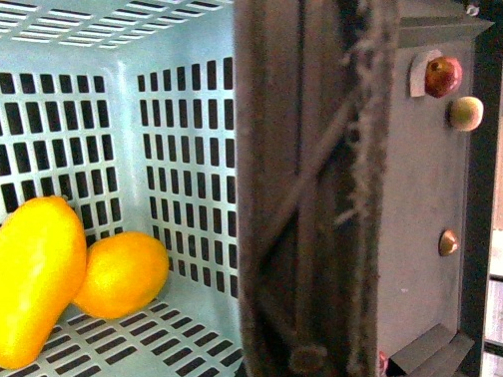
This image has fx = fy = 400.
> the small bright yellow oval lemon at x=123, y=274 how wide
My estimate is 6.7 centimetres.
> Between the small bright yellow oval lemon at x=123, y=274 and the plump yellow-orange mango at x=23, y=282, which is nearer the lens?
The plump yellow-orange mango is closer.
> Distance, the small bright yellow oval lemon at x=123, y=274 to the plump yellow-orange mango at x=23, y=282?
Somewhere around 7.1 centimetres.
